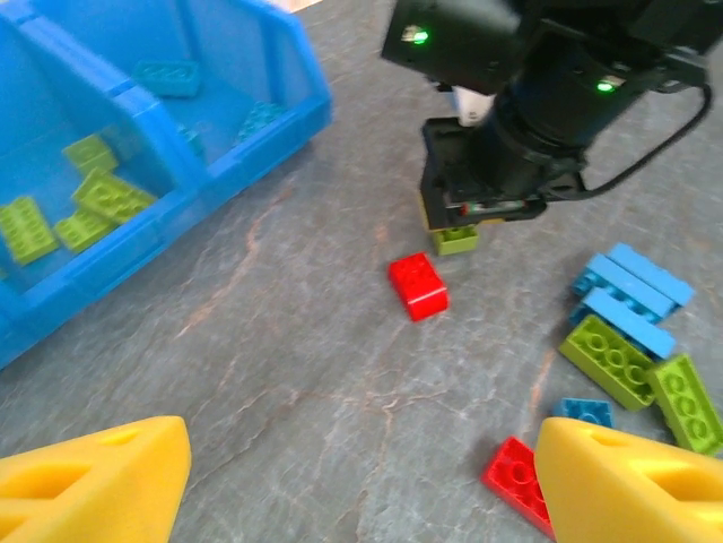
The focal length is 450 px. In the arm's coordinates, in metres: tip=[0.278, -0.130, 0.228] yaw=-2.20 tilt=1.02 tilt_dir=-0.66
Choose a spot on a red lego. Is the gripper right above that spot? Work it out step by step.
Red lego: pixel (420, 289)
Where the gripper would land: (349, 516)
Error right in the image ≈ 0.053 m
Error up in the image ≈ 0.153 m
Image right, in the arm's axes = (cos(yaw), sin(yaw)) = (cos(-2.20), sin(-2.20)) = (-0.589, -0.808)
Image up, in the arm's axes = (-sin(yaw), cos(yaw)) = (0.808, -0.589)
Move = error right × image right + error up × image up = 0.053 × (-0.589, -0.808) + 0.153 × (0.808, -0.589) = (0.092, -0.133) m
Goal = tip + move = (0.278, -0.130) + (0.092, -0.133) = (0.370, -0.263) m
Length of the move = √(0.092² + (-0.133)²) = 0.162 m
Lined up (within 0.02 m)? 0.162 ≥ 0.02, so no
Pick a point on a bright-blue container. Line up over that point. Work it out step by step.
Bright-blue container: pixel (71, 53)
Where the gripper would land: (349, 516)
Error right in the image ≈ -0.219 m
Error up in the image ≈ 0.303 m
Image right, in the arm's axes = (cos(yaw), sin(yaw)) = (cos(-2.20), sin(-2.20)) = (-0.589, -0.808)
Image up, in the arm's axes = (-sin(yaw), cos(yaw)) = (0.808, -0.589)
Move = error right × image right + error up × image up = -0.219 × (-0.589, -0.808) + 0.303 × (0.808, -0.589) = (0.374, -0.002) m
Goal = tip + move = (0.278, -0.130) + (0.374, -0.002) = (0.652, -0.132) m
Length of the move = √(0.374² + (-0.002)²) = 0.374 m
Lined up to begin with (within 0.02 m)? 0.374 ≥ 0.02, so no
